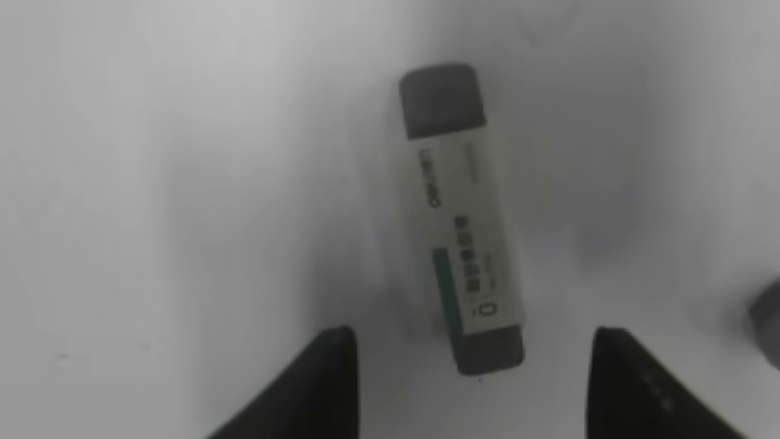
Distance and direction, both horizontal and vertical, from the gripper's aim to the grey-and-white eraser located at 460,219? Measure in cm. Leave out the unit. Use signs: + is left and down.
(0.2, -1.8)
